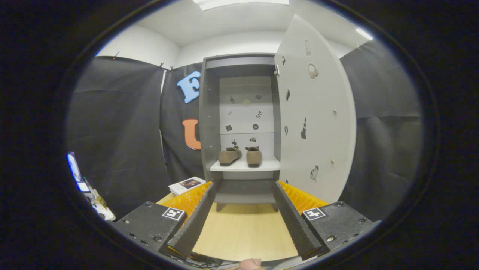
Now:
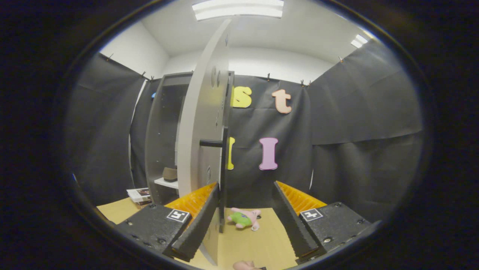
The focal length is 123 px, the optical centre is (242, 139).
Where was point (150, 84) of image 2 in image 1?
[171, 74]
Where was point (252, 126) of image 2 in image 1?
hidden
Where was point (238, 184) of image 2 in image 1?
hidden
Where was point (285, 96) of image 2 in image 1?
hidden
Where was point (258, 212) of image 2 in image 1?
hidden
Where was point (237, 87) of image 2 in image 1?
hidden
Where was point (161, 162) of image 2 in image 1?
[212, 147]
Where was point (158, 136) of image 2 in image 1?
[209, 120]
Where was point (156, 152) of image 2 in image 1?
[210, 136]
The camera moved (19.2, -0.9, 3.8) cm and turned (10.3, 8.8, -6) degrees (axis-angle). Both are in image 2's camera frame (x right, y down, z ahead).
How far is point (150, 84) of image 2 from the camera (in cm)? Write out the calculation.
In image 1: (171, 74)
Lens distortion: too large to triangulate
Depth by eye ≈ 96.1 cm
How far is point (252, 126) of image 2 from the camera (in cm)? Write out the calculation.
In image 1: hidden, so can't triangulate
Depth by eye ≈ 101.3 cm
